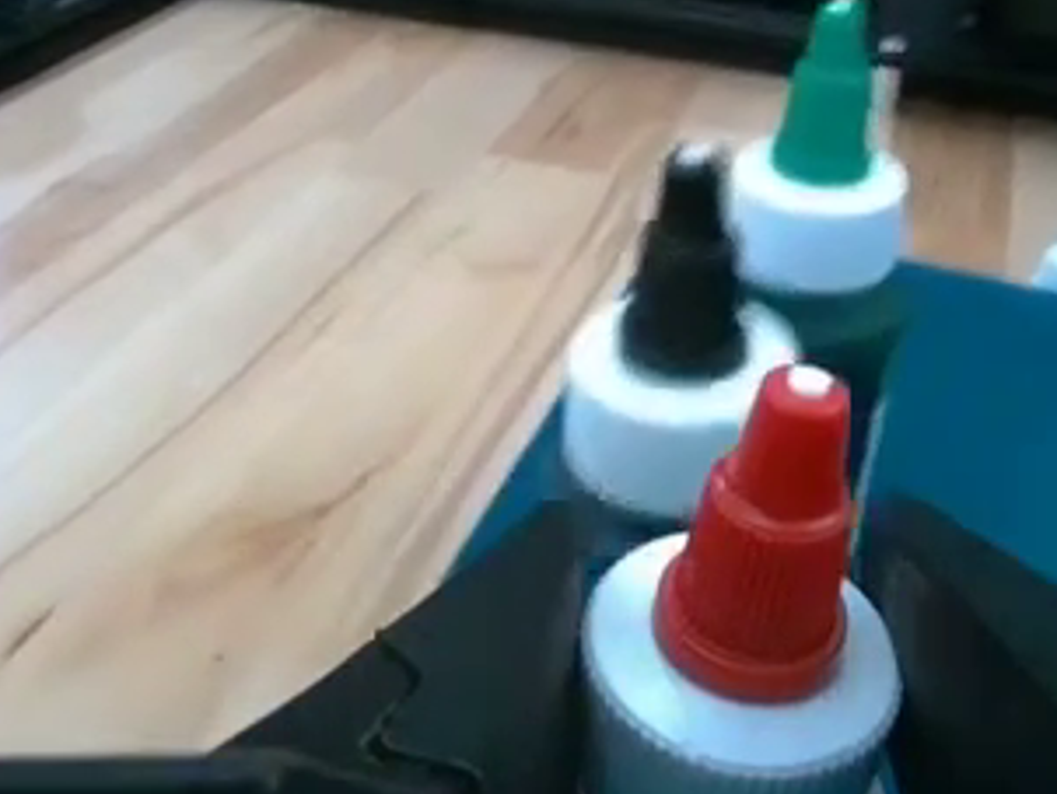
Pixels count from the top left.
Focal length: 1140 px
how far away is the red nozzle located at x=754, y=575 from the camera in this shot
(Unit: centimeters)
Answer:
8.4cm
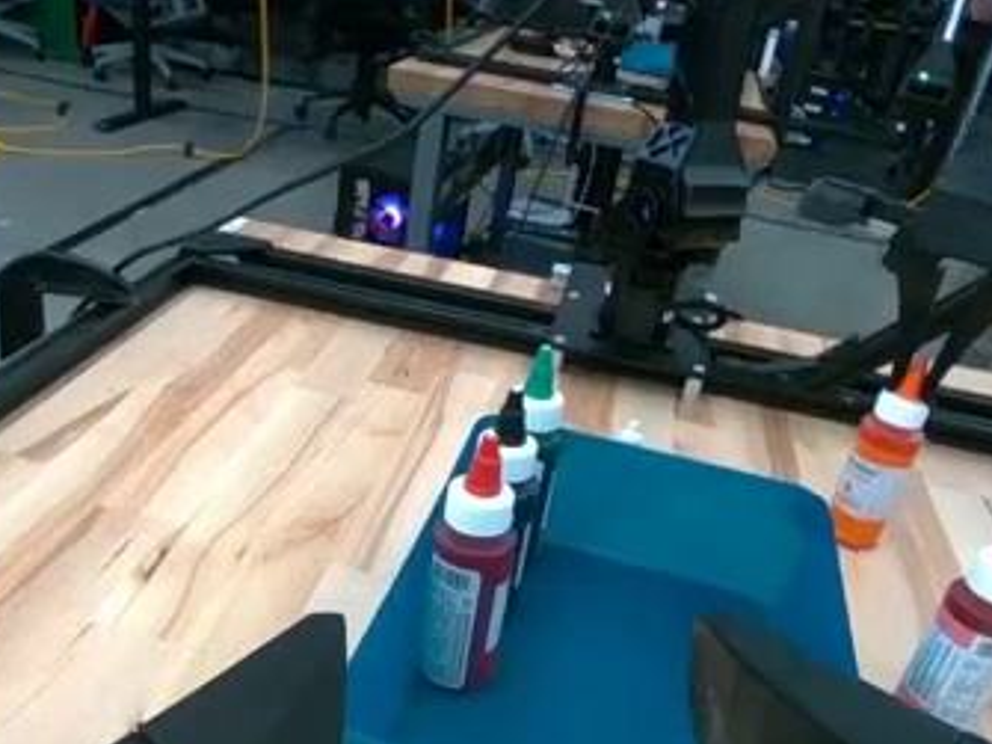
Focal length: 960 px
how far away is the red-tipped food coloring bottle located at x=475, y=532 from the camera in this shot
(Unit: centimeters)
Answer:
38.7cm
